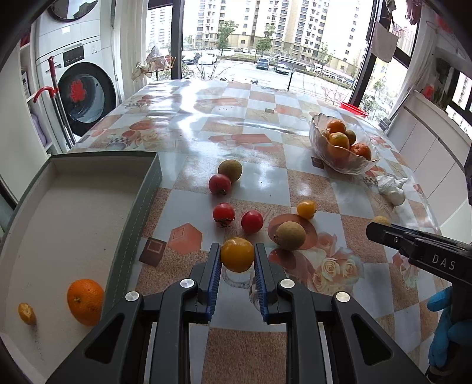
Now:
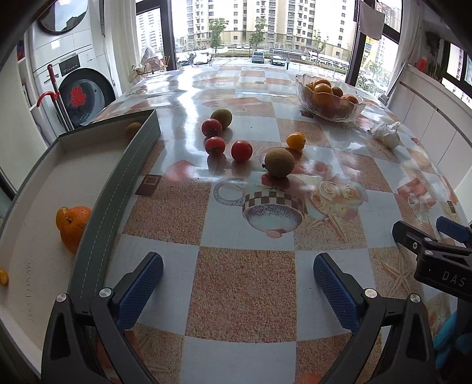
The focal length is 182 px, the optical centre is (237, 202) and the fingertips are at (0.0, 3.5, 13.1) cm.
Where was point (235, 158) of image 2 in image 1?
[245, 230]
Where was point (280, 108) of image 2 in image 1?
[291, 153]
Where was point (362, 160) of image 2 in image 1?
[365, 226]
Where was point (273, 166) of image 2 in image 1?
[282, 244]
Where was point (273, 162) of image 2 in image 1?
[283, 241]
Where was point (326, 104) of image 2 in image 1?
[340, 158]
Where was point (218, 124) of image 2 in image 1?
[227, 182]
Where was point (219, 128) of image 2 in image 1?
[228, 186]
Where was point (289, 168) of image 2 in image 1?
[298, 246]
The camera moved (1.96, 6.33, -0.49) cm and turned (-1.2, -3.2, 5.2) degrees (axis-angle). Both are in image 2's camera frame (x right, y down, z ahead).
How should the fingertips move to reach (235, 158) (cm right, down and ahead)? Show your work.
Match in image 1: (245, 230)
Lens distortion: small
With the camera's turn undone = (245, 230) rotated by (1.2, 3.2, -5.2) degrees = (258, 225)
Parallax in y = 225 - 158 = 67 px
Pixels from centre = 225 - 202 = 23 px
Depth = (focal length * move down - pixels from centre * move ahead) / parallax = (182 * 6.33 - 23 * (-0.49)) / 67 = (1152.06 - (-11.27)) / 67 = 1163.33 / 67 = 17.4 cm
Right of the camera = (x - centre x) * depth / focal length = (235 - 237) * 17.4 / 182 = -0.2 cm
Down from the camera = (y - centre y) * depth / focal length = (158 - 202) * 17.4 / 182 = -4.2 cm
Offset = (right, down, depth) - fingertips = (-0.2, -4.2, 17.4) - (0.0, 3.5, 13.1) = (-0.2, -7.7, 4.3) cm
Would the fingertips close on that exact spot? no
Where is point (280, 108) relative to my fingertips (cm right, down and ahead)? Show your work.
Match in image 1: (291, 153)
Lens distortion: too large to triangulate
Estimated depth ~ 25.5 cm
Right of the camera ~ 6.7 cm
Down from the camera ~ -14.7 cm
Offset = (right, down, depth) - fingertips = (6.7, -14.7, 25.5) - (0.0, 3.5, 13.1) = (6.7, -18.2, 12.4) cm
Would the fingertips close on that exact spot? no
